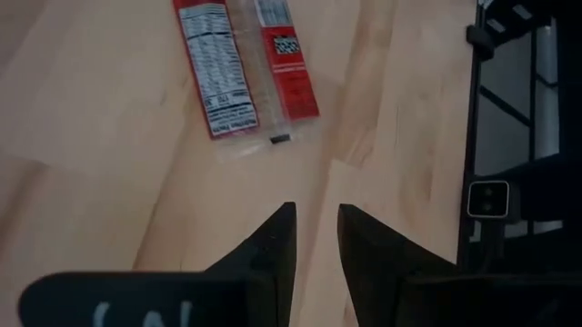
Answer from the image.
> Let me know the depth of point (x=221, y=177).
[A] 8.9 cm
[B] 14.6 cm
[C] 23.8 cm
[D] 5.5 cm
[C] 23.8 cm
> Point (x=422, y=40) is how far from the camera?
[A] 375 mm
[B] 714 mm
[A] 375 mm
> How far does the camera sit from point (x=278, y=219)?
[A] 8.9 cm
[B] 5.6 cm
[A] 8.9 cm
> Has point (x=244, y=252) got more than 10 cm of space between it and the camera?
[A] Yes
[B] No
[B] No
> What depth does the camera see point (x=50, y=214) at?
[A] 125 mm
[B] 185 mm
[B] 185 mm
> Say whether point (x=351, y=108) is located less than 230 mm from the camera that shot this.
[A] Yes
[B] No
[B] No
